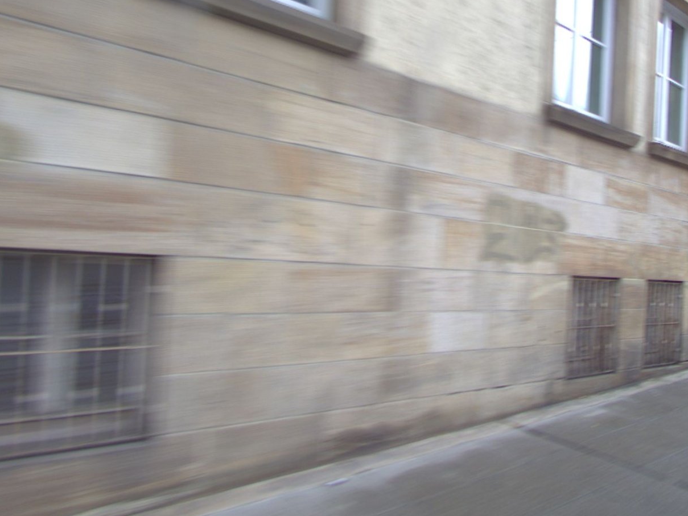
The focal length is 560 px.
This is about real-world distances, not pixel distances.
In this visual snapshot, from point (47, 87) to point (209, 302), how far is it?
127 centimetres

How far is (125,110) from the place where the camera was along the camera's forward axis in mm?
3028

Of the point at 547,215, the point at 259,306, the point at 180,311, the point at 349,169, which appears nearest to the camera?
the point at 180,311

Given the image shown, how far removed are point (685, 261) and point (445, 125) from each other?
3.97 m

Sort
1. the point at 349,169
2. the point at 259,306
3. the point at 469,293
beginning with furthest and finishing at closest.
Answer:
the point at 469,293 → the point at 349,169 → the point at 259,306

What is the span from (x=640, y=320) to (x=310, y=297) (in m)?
4.01

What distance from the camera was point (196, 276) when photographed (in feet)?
10.5

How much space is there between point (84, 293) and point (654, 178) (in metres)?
5.55

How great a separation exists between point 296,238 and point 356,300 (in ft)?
1.93

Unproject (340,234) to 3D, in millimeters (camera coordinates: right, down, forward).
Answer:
(-18, -151, 3705)

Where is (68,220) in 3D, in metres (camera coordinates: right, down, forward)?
(-1.31, -0.17, 2.88)

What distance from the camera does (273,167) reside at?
3.44m

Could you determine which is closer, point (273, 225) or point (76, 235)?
point (76, 235)

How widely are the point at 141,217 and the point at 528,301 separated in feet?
10.3

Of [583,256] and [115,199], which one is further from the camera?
[583,256]

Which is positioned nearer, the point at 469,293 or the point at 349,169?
the point at 349,169

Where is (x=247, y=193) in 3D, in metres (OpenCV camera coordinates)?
(-0.55, -0.36, 3.36)

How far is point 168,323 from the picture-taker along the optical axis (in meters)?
3.15

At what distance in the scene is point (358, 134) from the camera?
3765 mm

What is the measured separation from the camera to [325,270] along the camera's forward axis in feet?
12.0

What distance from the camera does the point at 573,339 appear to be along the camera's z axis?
6.06m

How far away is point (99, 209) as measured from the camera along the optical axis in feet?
9.70

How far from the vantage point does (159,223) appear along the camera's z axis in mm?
3100
